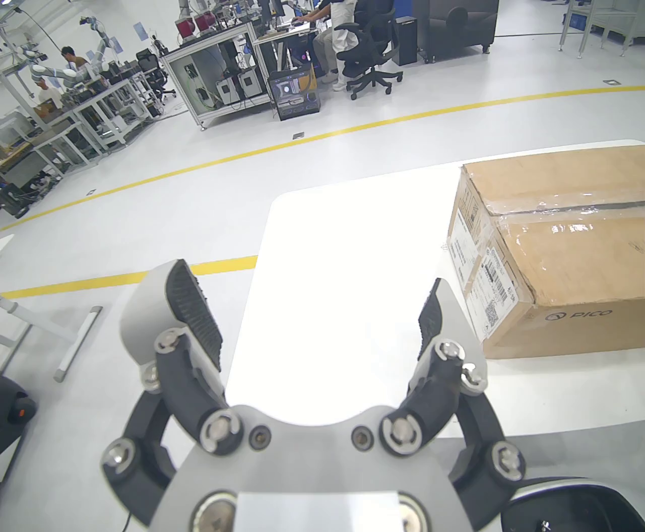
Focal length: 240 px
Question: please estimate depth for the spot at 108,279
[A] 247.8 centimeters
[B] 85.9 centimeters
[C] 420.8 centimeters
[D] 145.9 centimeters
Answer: D

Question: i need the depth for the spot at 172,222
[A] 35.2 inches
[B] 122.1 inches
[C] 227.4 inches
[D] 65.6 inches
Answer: D

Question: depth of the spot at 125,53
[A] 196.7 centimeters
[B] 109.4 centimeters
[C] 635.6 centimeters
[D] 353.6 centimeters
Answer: D

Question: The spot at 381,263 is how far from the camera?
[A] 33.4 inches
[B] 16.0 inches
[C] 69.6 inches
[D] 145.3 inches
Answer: B

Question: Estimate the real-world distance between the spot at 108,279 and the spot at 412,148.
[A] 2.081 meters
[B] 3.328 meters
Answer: A

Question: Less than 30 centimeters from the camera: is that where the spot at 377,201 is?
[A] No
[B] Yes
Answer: A

